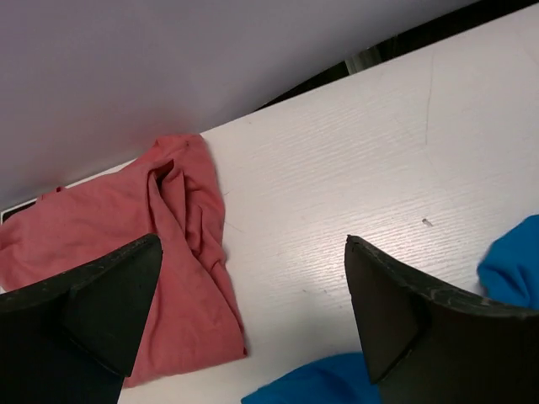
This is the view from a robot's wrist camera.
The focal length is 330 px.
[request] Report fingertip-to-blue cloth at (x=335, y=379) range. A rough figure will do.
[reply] 7 inches
